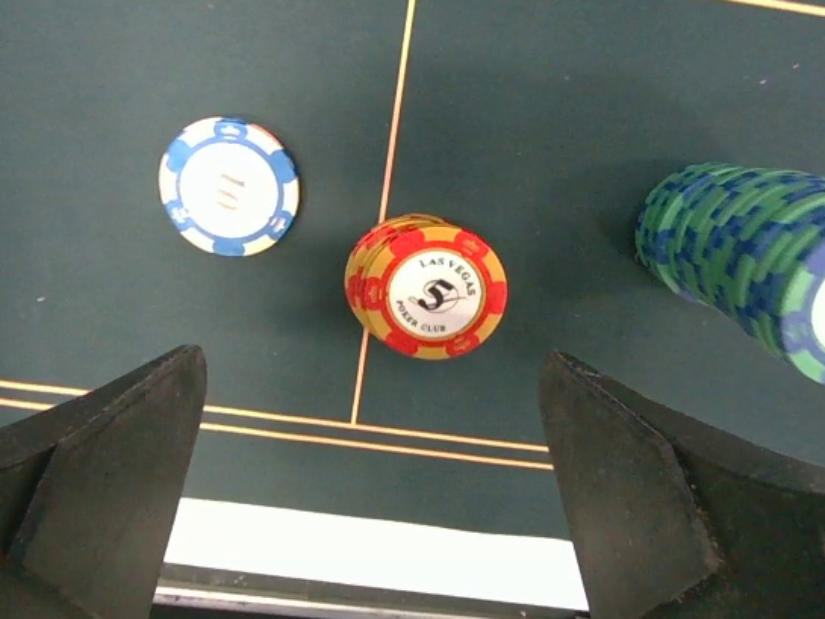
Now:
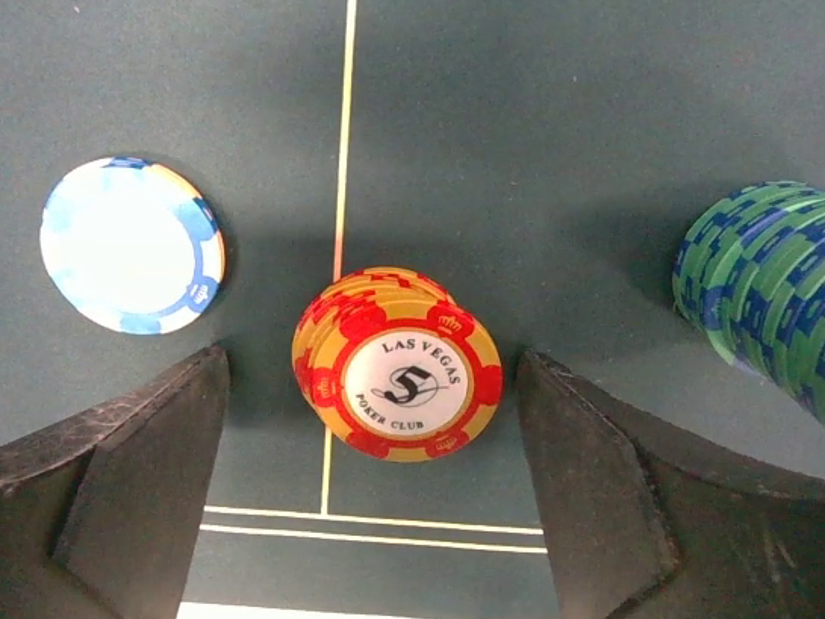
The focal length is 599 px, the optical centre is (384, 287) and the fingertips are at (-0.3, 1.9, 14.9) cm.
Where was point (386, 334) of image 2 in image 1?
[423, 252]
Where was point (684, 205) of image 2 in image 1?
[643, 176]
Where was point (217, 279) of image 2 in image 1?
[292, 213]
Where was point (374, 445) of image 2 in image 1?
[407, 344]
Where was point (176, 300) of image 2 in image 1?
[259, 229]
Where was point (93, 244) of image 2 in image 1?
[201, 180]
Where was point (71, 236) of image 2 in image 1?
[184, 173]
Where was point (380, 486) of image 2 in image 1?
[400, 398]
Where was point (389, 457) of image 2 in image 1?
[417, 354]
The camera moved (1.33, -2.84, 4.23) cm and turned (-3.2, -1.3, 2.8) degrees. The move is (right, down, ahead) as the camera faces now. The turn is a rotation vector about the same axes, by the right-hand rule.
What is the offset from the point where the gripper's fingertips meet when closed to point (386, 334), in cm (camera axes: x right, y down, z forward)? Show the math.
In image 1: (423, 252)
Lens distortion: small
With the camera's turn undone = (423, 252) rotated by (3.2, 1.3, -2.8) degrees = (434, 216)
Parallax in y = 216 - 334 = -118 px
Pixels from centre = 216 - 287 = -71 px
Depth = (focal length × move down - pixels from centre × move ahead) / parallax = (599 × (-2.84) - (-71) × 4.23) / (-118) = (-1701.16 - (-300.33)) / (-118) = -1400.83 / (-118) = 11.9 cm
Right of the camera = (x - centre x) × depth / focal length = (386 - 384) × 11.9 / 599 = 0.0 cm
Down from the camera = (y - centre y) × depth / focal length = (334 - 287) × 11.9 / 599 = 0.9 cm
From the fingertips = (right, down, depth) - fingertips = (0.0, 0.9, 11.9) - (-0.3, 1.9, 14.9) = (0.3, -1.0, -3.0) cm
Between the fingers? no
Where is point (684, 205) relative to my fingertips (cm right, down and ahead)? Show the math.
In image 1: (643, 176)
Lens distortion: small
With the camera's turn undone = (643, 176) rotated by (3.2, 1.3, -2.8) degrees = (656, 126)
Parallax in y = 126 - 205 = -79 px
Pixels from centre = 126 - 287 = -161 px
Depth = (focal length × move down - pixels from centre × move ahead) / parallax = (599 × (-2.84) - (-161) × 4.23) / (-79) = (-1701.16 - (-681.03)) / (-79) = -1020.13 / (-79) = 12.9 cm
Right of the camera = (x - centre x) × depth / focal length = (684 - 384) × 12.9 / 599 = 6.5 cm
Down from the camera = (y - centre y) × depth / focal length = (205 - 287) × 12.9 / 599 = -1.8 cm
From the fingertips = (right, down, depth) - fingertips = (6.5, -1.8, 12.9) - (-0.3, 1.9, 14.9) = (6.8, -3.7, -2.0) cm
Between the fingers? no
